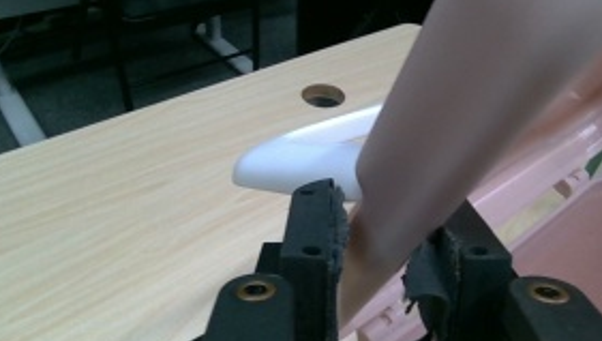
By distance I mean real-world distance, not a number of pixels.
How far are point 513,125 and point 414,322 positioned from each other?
0.417ft

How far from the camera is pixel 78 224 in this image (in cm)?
37.2

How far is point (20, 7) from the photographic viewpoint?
1.440m

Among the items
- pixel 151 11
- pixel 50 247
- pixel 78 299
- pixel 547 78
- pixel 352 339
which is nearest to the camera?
pixel 547 78

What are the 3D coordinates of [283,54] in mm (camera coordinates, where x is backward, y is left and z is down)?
(-1915, 64, -464)

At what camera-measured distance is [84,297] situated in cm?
32.3

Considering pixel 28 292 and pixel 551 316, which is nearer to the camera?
pixel 551 316

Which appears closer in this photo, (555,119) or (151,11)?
(555,119)

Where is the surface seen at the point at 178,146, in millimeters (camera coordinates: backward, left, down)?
(-451, 114, -22)

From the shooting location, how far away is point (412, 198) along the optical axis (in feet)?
0.285

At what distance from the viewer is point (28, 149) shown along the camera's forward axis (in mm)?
437

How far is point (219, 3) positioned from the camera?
1.287 meters

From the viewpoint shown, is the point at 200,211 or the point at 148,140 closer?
the point at 200,211

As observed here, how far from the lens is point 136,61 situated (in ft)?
5.889

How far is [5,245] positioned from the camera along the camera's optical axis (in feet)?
1.163

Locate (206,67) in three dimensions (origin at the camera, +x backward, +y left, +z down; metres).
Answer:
(-1.795, 0.347, -0.382)

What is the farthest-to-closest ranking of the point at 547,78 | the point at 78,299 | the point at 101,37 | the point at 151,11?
the point at 101,37 > the point at 151,11 > the point at 78,299 > the point at 547,78

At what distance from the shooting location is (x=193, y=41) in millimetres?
1942

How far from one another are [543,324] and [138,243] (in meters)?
0.340

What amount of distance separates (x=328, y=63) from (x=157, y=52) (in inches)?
56.45

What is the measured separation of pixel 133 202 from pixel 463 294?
0.356 meters

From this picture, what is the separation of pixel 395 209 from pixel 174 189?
0.338 meters

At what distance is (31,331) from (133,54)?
5.515ft
